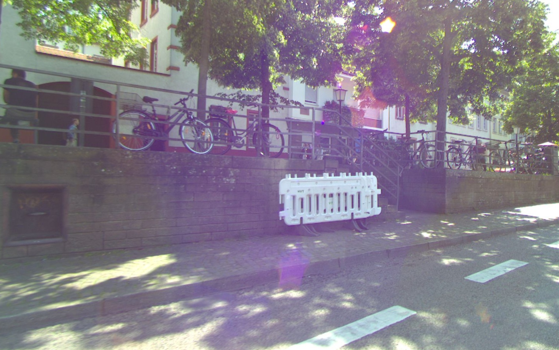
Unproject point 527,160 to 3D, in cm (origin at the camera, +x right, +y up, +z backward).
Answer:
(954, 53, -1401)

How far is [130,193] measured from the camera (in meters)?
5.95

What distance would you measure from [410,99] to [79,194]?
16638 millimetres

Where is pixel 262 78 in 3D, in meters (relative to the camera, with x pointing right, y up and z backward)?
(-0.58, 3.38, -13.75)

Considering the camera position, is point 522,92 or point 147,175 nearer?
point 147,175

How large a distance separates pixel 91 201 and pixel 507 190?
11.5 m

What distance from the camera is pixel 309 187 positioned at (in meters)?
7.09

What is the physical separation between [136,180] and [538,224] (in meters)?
8.60

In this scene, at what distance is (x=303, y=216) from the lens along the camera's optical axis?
7.02m

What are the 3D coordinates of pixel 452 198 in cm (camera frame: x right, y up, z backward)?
(473, -62, -1008)

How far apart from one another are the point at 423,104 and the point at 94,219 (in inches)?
619

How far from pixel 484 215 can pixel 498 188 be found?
98.0 inches

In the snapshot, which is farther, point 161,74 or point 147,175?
point 161,74

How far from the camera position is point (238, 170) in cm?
685

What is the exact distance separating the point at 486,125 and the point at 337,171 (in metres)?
40.5

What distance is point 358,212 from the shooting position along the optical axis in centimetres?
762

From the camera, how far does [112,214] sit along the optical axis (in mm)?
5797

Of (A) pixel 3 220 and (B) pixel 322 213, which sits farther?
(B) pixel 322 213

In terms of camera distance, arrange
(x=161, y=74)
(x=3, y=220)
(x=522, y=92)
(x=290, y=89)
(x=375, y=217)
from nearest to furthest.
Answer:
(x=3, y=220), (x=375, y=217), (x=161, y=74), (x=290, y=89), (x=522, y=92)

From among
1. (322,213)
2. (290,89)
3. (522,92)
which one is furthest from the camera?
(522,92)

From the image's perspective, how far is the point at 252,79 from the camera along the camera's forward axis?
47.0ft

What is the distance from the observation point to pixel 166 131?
6.76 meters

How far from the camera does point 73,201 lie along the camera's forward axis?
555cm
